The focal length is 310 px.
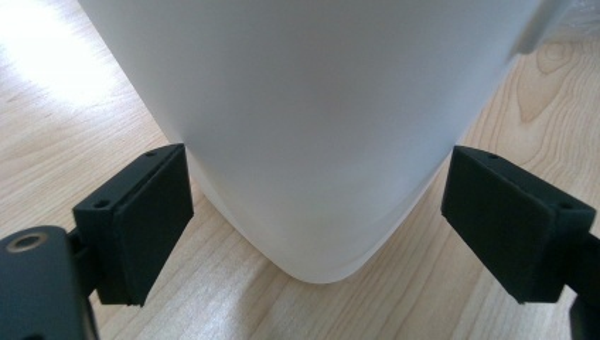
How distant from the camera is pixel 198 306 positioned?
131 mm

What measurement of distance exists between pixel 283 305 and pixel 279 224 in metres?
0.040

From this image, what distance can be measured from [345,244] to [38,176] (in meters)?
0.178

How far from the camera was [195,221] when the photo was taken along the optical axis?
155 millimetres

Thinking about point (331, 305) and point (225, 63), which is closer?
point (225, 63)

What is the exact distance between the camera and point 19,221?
15.8cm

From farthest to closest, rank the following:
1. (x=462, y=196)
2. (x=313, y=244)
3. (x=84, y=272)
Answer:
(x=313, y=244)
(x=462, y=196)
(x=84, y=272)

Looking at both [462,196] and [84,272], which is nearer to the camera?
[84,272]

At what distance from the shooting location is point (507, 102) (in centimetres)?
19.8

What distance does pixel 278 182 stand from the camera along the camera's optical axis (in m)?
0.103

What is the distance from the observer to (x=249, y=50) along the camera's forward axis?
0.250 ft

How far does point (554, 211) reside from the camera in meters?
0.063

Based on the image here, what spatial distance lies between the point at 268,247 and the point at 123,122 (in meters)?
0.133

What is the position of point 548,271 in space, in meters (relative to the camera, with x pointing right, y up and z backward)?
(0.054, -0.022, -0.066)

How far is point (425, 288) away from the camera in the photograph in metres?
0.133

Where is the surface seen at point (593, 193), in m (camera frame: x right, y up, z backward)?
(0.153, -0.012, -0.158)

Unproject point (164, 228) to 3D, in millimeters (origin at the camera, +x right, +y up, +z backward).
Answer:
(-37, -16, -84)

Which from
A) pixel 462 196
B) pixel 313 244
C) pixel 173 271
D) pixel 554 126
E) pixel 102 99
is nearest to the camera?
pixel 462 196

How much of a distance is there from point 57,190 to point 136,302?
139 millimetres

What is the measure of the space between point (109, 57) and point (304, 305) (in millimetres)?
238

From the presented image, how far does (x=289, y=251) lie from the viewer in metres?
0.123

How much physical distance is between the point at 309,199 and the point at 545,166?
0.147 m

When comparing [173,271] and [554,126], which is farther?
[554,126]
